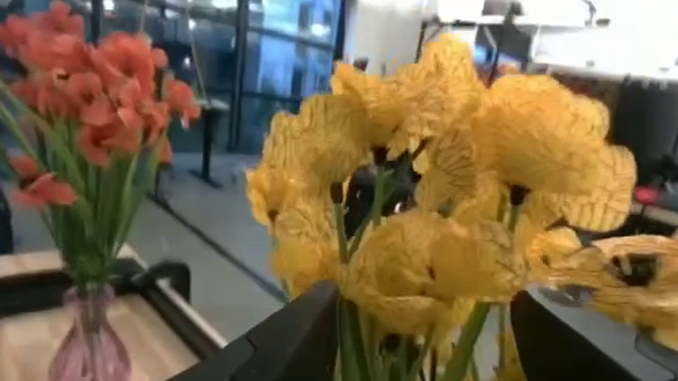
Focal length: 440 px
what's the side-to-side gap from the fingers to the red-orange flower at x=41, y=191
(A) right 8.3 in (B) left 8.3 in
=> (B) left 8.3 in
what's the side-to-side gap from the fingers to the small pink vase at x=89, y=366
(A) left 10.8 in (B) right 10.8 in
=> (A) left 10.8 in
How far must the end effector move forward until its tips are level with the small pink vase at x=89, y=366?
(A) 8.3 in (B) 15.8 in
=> (A) 8.3 in
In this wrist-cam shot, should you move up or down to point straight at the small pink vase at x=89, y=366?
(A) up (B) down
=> (B) down
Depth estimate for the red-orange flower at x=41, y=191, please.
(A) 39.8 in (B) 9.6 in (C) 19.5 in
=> (B) 9.6 in
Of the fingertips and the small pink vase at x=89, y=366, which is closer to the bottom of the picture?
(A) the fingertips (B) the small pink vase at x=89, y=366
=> (B) the small pink vase at x=89, y=366
